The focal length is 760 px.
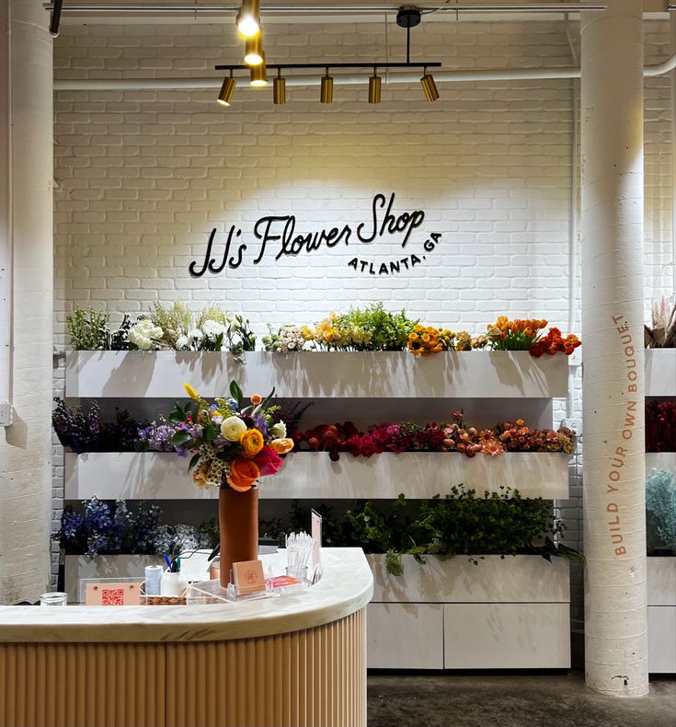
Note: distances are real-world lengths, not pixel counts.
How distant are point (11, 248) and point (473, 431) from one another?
313cm

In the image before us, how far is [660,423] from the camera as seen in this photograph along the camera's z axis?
5.12m

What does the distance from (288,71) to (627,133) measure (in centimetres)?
258

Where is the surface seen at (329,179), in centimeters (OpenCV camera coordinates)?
(-6, -140, 583)

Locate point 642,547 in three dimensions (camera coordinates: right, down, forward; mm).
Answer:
(1888, 1138, 4730)

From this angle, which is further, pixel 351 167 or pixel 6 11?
pixel 351 167

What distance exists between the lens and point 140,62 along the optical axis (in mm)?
5875

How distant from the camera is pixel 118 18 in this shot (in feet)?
18.1

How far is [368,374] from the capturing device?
198 inches

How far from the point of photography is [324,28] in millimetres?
5852

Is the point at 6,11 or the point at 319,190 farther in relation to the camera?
the point at 319,190

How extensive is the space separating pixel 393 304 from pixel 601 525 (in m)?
2.18

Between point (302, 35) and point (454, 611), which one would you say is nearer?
point (454, 611)

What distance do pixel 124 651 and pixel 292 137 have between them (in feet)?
14.1

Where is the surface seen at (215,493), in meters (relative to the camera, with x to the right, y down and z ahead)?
(-0.79, 0.85, 4.96)

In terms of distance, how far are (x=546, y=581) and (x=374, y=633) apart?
117cm

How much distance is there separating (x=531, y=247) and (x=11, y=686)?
4614 mm

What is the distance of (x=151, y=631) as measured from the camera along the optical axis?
2461mm

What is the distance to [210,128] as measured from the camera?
19.2 feet

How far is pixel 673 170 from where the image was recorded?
18.5 feet

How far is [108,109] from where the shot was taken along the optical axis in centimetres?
586
